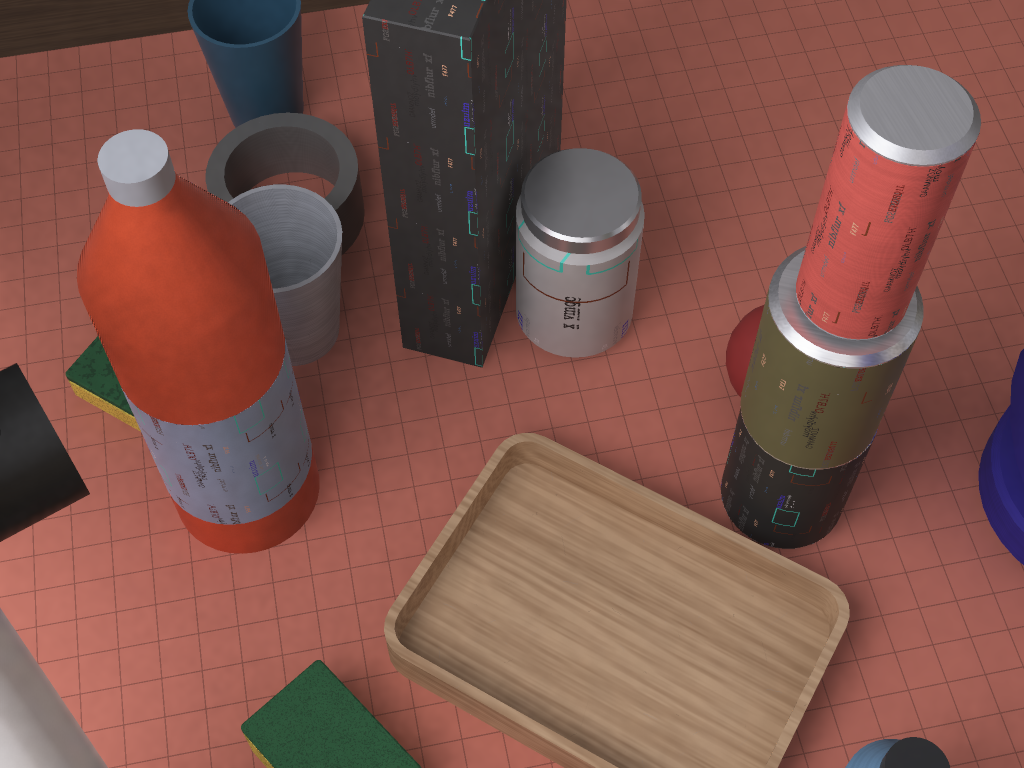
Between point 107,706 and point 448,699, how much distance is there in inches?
7.57

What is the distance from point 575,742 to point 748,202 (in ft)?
1.32

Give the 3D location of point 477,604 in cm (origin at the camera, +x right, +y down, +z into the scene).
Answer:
(-2.0, 12.8, 84.2)

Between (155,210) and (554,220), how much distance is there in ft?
0.89

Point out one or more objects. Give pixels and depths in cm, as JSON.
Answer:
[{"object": "jar", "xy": [577, 251], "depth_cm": 83.5}]

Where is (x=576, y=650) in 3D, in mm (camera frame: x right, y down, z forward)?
(37, 153, 828)

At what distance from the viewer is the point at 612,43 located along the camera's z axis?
42.44 inches

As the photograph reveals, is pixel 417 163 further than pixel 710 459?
No

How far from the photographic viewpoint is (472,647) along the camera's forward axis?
0.83 metres

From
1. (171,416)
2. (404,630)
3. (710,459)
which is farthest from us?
(710,459)

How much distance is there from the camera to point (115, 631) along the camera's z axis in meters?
0.84

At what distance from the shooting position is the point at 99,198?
3.290 ft

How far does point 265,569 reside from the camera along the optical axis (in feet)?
2.81

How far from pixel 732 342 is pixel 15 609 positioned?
17.92 inches

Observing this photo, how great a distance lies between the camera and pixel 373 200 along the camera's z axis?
1001 mm

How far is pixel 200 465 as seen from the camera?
767 mm

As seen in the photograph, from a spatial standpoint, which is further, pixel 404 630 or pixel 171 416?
pixel 404 630

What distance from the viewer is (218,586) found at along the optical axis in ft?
2.79
